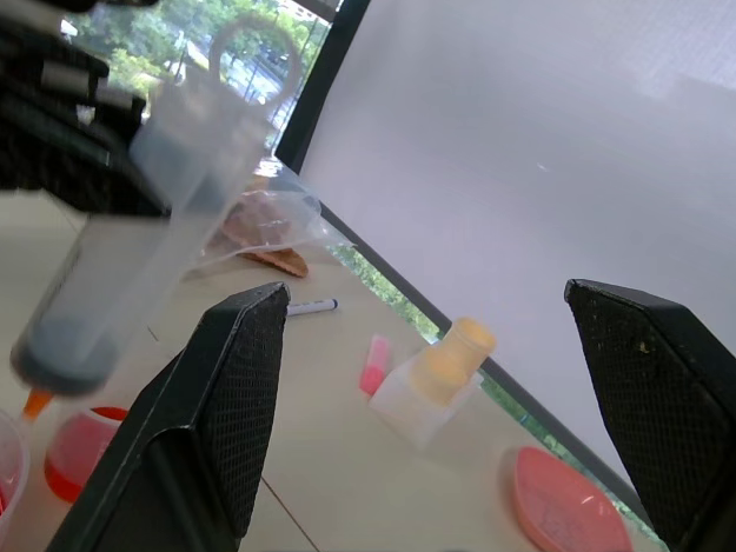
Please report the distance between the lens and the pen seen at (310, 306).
60.5 cm
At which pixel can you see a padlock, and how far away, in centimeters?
Not in view
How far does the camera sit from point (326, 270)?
74.5 cm
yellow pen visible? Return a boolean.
False
